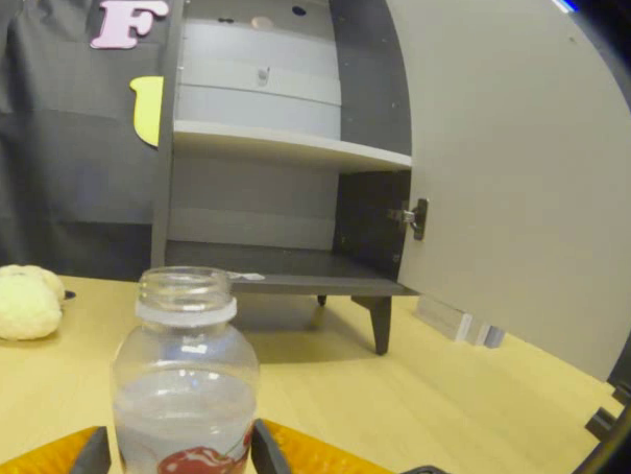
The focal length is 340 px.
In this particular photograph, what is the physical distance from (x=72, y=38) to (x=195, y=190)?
2.196 ft

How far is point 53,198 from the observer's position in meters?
0.65

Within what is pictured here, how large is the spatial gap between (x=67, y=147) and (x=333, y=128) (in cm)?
67.3

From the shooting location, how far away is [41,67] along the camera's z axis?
1.860 ft

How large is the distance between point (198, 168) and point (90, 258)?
45.2 cm

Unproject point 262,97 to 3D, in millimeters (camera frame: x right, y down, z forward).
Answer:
(-91, -345, 675)

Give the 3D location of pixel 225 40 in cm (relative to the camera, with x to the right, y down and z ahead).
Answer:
(-14.6, -50.2, 61.6)

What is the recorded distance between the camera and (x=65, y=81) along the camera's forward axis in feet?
2.01

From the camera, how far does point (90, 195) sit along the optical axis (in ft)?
2.31

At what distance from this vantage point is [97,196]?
717 millimetres

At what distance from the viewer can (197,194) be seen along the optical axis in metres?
0.59

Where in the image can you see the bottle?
[184,407]

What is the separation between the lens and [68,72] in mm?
613

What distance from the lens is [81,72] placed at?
63.3 centimetres

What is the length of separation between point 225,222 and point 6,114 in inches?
27.56
